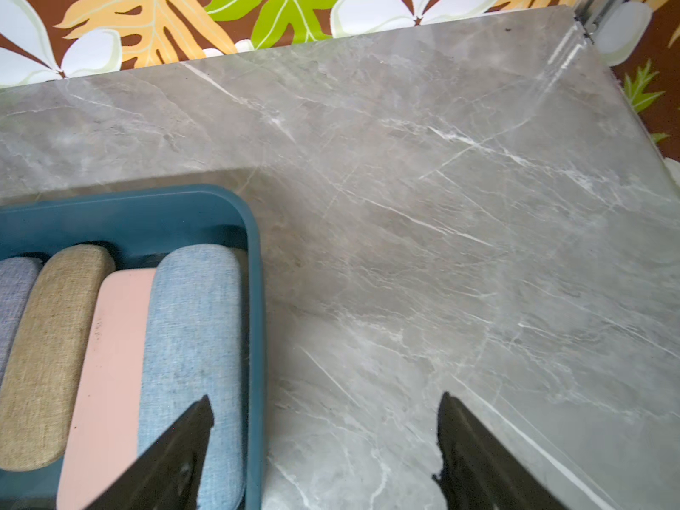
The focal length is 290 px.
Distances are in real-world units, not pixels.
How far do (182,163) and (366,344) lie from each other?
26.7 cm

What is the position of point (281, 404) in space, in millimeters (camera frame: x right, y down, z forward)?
(-48, 112, 228)

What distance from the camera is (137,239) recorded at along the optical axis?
248mm

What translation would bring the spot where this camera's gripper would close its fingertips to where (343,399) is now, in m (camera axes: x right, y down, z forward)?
(0.009, 0.057, 0.134)

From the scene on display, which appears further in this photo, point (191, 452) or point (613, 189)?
point (613, 189)

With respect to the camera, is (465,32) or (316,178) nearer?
(316,178)

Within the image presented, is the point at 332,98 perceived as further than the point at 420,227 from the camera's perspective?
Yes

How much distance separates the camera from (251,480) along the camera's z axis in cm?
14.8

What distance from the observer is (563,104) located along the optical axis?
12.87 inches

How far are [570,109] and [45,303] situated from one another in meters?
0.527

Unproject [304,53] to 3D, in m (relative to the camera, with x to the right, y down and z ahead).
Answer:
(-0.047, -0.240, 0.363)

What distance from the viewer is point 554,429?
0.736 feet

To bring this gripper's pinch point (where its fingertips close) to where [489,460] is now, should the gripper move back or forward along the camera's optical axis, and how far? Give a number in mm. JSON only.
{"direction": "back", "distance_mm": 27}

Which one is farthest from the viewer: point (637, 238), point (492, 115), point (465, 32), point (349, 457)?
point (465, 32)

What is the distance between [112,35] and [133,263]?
304mm

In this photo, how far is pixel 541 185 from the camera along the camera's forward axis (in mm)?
294

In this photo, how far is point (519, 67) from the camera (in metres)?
0.346

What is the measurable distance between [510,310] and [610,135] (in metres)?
0.213

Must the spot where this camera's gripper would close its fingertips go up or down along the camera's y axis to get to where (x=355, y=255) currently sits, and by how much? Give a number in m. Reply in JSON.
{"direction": "up", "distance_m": 0.050}

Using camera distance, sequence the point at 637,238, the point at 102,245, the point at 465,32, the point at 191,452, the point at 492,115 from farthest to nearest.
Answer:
the point at 465,32, the point at 492,115, the point at 637,238, the point at 102,245, the point at 191,452

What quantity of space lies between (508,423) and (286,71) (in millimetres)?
405

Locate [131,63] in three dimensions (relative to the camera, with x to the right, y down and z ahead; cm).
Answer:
(-29.6, -25.4, 38.2)

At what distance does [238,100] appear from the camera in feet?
1.110

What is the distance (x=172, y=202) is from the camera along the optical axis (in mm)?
217

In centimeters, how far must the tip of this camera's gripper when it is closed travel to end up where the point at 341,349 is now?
14.9

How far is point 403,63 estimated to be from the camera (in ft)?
1.160
